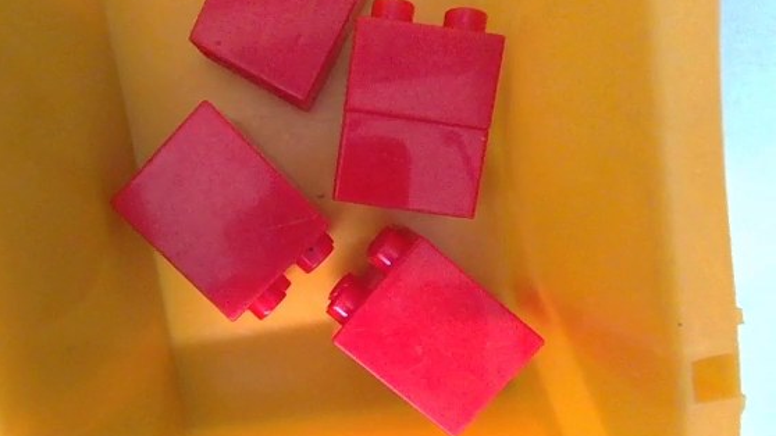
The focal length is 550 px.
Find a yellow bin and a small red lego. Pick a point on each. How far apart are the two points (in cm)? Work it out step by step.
Yellow bin: at (82, 370), depth ≈ 10.8 cm
Small red lego: at (422, 86), depth ≈ 11.1 cm
Difference across the image ≈ 8.9 cm
Depth difference = 11.1 − 10.8 = 0.3 cm
Total distance = √(difference across the image² + depth difference²) = √(8.9² + 0.3²) = 8.9 cm
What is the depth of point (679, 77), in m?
0.076
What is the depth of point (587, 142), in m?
0.100
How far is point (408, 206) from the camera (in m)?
0.116
